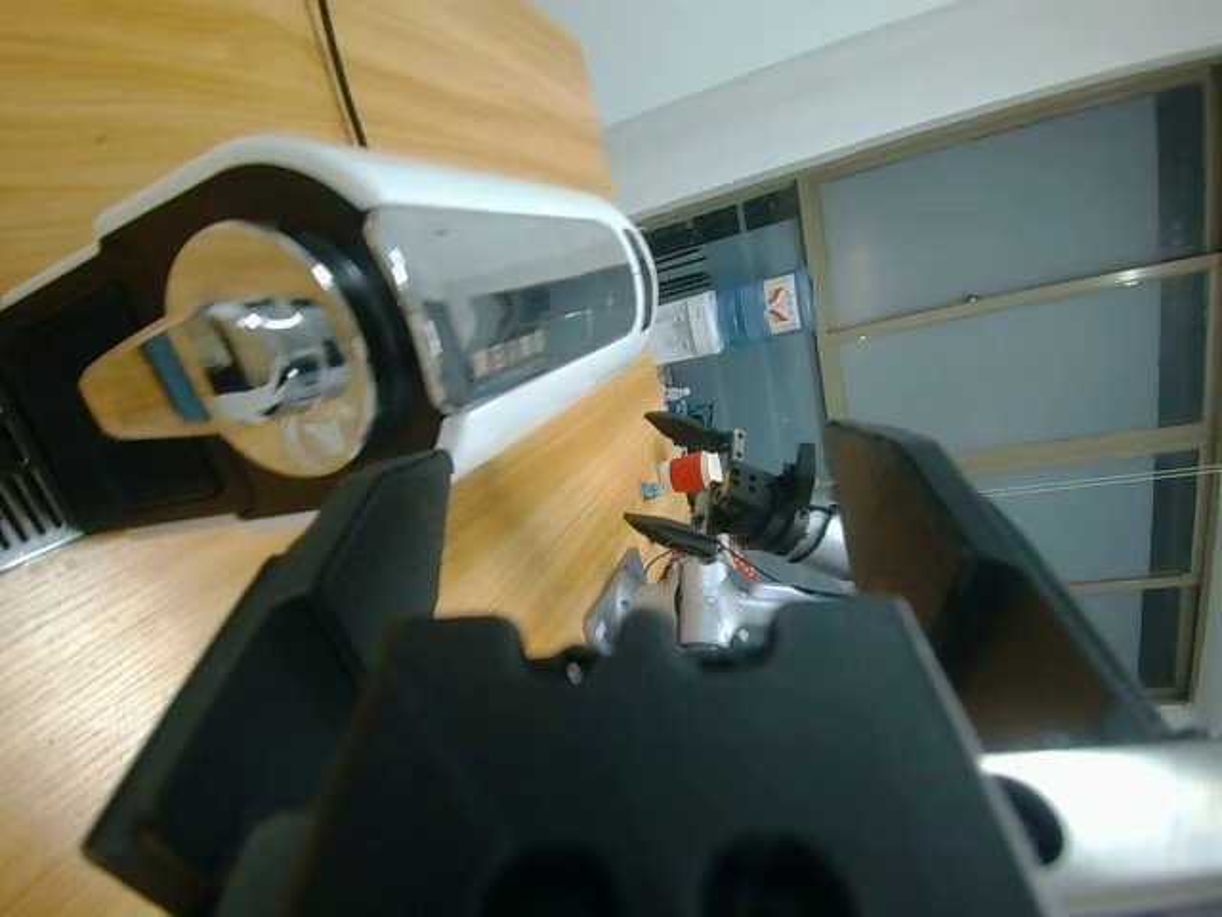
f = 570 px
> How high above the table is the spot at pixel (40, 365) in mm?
53
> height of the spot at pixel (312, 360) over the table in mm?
187
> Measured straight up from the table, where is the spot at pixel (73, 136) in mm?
0
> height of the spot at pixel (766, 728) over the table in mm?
294
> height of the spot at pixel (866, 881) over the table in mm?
301
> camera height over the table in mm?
302
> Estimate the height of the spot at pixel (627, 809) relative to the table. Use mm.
284
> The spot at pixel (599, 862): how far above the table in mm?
283
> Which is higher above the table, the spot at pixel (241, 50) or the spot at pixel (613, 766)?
spot at pixel (613, 766)
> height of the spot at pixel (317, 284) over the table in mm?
192
